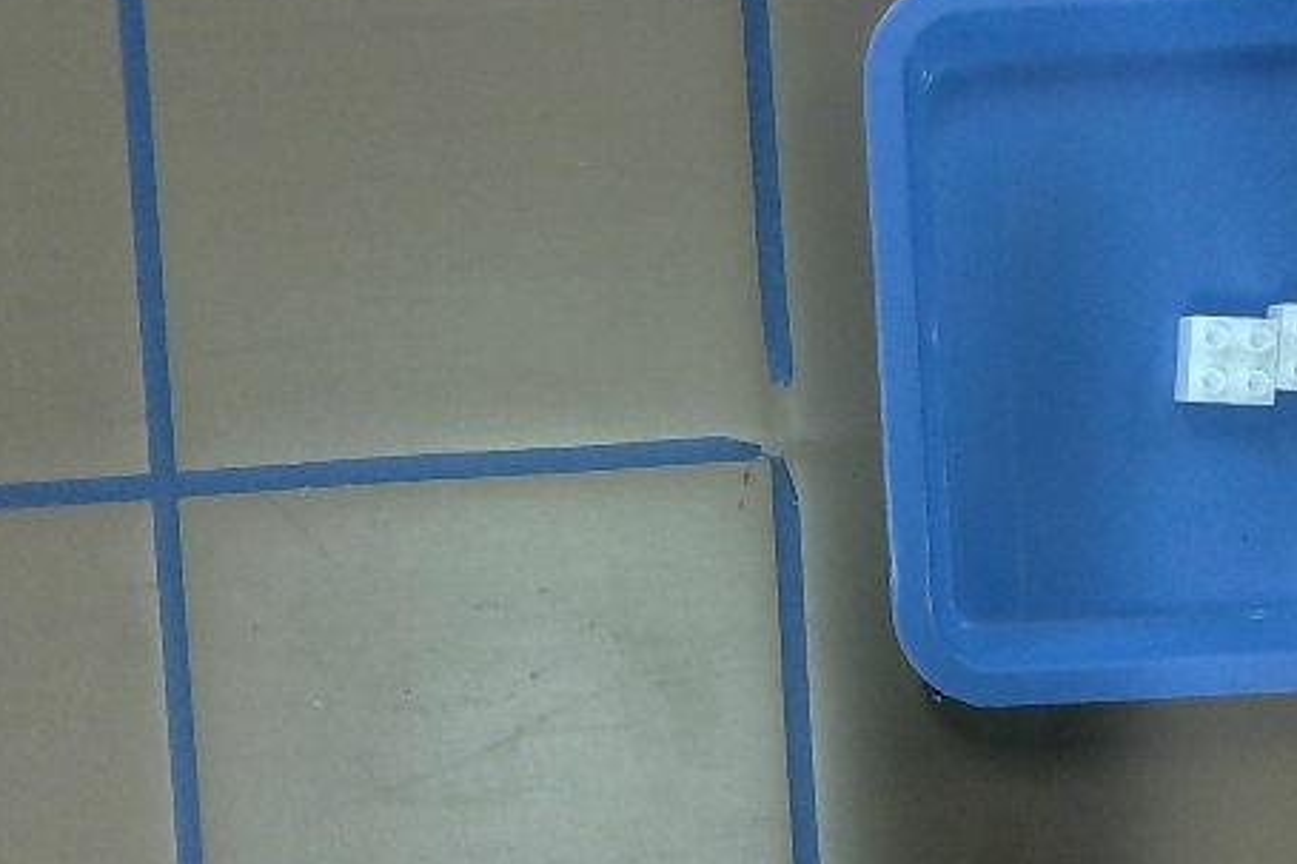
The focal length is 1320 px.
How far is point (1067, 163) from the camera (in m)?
0.51
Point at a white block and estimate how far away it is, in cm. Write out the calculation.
Pixel: (1221, 357)
Opposite edges: (1178, 360), (1275, 360)
Span in pixels = 1275 − 1178 = 97 px
True span ≈ 3.6 cm
Distance from the camera = focal length × true span / span in pixels = 1320 × 3.6 / 97 = 49.0 cm
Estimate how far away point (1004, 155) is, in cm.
51.0
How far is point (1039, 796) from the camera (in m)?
0.52
